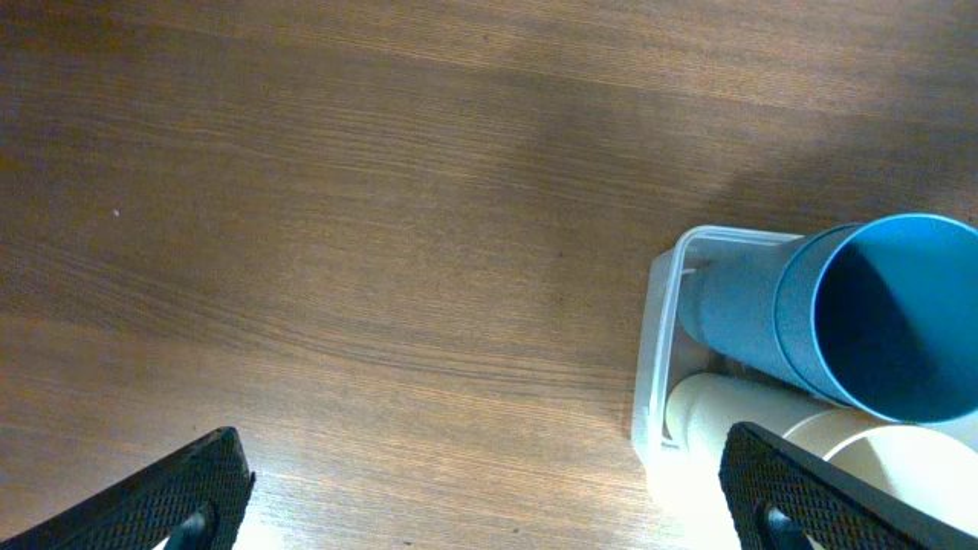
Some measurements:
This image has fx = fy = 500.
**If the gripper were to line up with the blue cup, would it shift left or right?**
Right.

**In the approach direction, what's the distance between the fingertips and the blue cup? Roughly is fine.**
189 mm.

